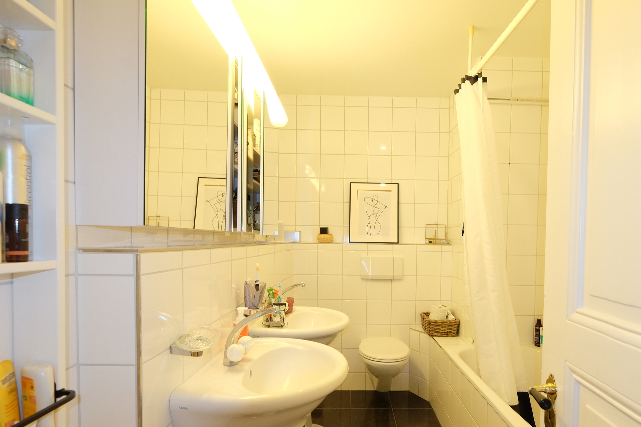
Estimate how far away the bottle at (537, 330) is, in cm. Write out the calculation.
Edge pixels: (538, 318), (537, 346)
True size ≈ 18.2 cm
Size in pixels = √((538 − 537)² + (346 − 318)²) = 28 px
Focal length ≈ 350 px
Distance = focal length × true size / size in pixels = 350 × 18.2 / 28 = 227.5 cm
